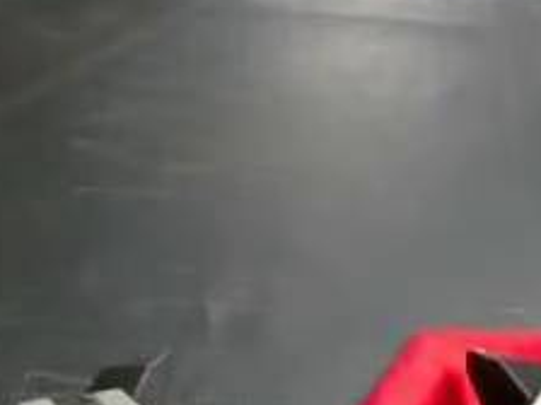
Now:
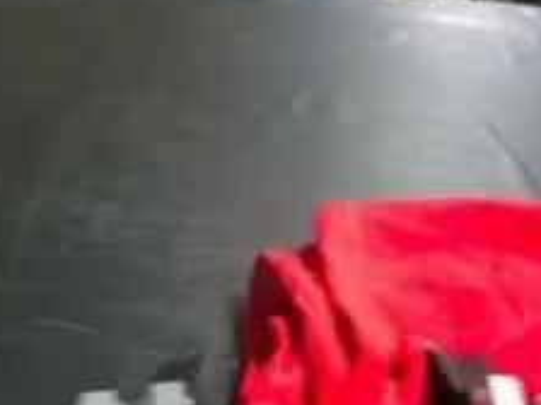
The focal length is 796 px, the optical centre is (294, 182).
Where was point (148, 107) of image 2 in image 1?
out of view
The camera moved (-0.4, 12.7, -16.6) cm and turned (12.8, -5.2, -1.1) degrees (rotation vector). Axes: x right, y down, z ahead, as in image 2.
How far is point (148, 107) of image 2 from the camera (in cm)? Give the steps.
Match in image 1: out of view, so can't triangulate
Estimated depth ≈ 37.7 cm
